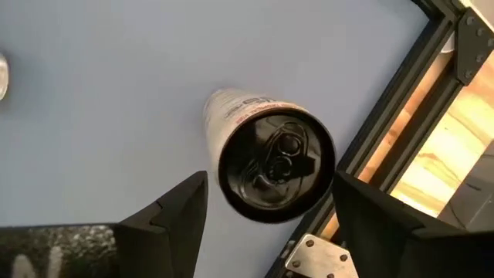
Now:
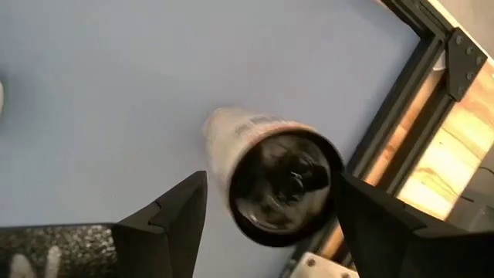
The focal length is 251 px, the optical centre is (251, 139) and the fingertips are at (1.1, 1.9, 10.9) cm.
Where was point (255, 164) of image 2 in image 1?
[244, 143]
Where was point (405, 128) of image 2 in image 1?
[409, 112]
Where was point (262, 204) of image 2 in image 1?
[252, 182]
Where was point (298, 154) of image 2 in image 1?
[288, 134]
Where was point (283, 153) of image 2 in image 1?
[272, 132]
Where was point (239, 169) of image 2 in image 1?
[229, 148]
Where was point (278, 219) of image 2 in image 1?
[269, 197]
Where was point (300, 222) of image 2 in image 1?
[292, 199]
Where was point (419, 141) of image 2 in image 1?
[423, 126]
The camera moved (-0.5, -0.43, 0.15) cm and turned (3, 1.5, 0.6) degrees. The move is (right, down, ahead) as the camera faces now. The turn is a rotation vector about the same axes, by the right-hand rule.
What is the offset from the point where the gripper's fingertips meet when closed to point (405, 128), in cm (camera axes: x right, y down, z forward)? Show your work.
In image 1: (409, 112)
Lens distortion: small
With the camera's turn undone = (409, 112) rotated by (-3, -1.5, -0.6) degrees = (399, 124)
Parallax in x = 399 − 405 = -6 px, too small to triangulate
Depth by eye ≈ 26.5 cm
Right of the camera ≈ 16.5 cm
Down from the camera ≈ -1.2 cm
Offset = (right, down, depth) − fingertips = (16.5, -1.2, 26.5) − (1.1, 1.9, 10.9) = (15.4, -3.1, 15.6) cm
Would closing now pinch that exact spot? no
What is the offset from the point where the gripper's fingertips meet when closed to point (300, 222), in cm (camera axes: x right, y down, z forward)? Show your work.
In image 1: (292, 199)
Lens distortion: small
With the camera's turn undone = (292, 199) rotated by (-3, -1.5, -0.6) degrees = (287, 212)
Parallax in x = 287 − 300 = -13 px
Pixels from centre = 287 − 251 = 36 px
Depth = (focal length × move right − pixels from centre × move ahead) / parallax = (251 × (-0.5) − 36 × 0.15) / (-13) = (-125.5 − 5.4) / (-13) = -130.9 / (-13) = 10.1 cm
Right of the camera = (x − centre x) × depth / focal length = (300 − 251) × 10.1 / 251 = 2.0 cm
Down from the camera = (y − centre y) × depth / focal length = (222 − 139) × 10.1 / 251 = 3.3 cm
Offset = (right, down, depth) − fingertips = (2.0, 3.3, 10.1) − (1.1, 1.9, 10.9) = (0.9, 1.4, -0.8) cm
Would closing now pinch that exact spot? maybe
